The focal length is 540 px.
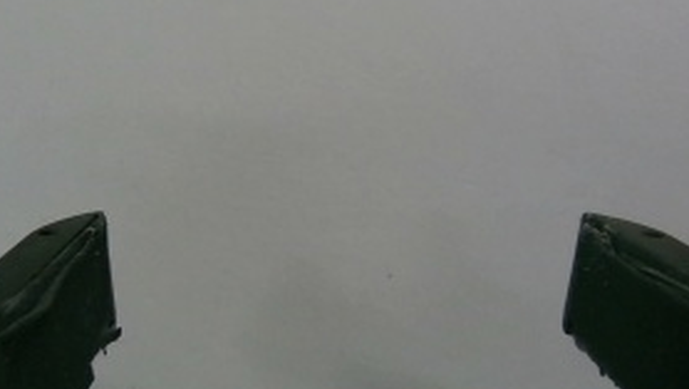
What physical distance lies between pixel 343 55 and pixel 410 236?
80 millimetres

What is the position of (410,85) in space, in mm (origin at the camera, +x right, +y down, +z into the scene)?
(23, -40, 201)

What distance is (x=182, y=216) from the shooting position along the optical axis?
16.0 centimetres

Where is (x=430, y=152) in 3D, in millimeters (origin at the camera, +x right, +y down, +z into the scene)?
(28, -14, 184)

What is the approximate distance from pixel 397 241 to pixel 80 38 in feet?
0.465

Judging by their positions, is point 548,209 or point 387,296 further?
point 548,209

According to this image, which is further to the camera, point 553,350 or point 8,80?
point 8,80

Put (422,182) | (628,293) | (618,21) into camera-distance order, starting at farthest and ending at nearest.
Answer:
(618,21) > (422,182) > (628,293)

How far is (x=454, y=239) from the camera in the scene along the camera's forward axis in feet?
0.547

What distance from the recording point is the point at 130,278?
0.146m

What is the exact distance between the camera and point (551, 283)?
6.40 inches

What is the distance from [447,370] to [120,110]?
0.134 metres

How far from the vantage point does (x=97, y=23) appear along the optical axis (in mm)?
203

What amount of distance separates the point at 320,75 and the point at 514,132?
0.071 metres

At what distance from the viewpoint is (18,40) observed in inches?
7.61

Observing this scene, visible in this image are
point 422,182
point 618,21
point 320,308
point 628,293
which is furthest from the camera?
point 618,21

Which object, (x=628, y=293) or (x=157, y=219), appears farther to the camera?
(x=157, y=219)

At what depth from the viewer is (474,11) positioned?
0.752 ft

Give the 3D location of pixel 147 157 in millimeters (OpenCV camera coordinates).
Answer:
(-64, -12, 170)

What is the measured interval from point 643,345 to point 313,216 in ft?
0.331

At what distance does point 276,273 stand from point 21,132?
3.93 inches

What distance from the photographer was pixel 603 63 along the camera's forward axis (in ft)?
0.719

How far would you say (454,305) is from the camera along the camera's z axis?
0.155 metres
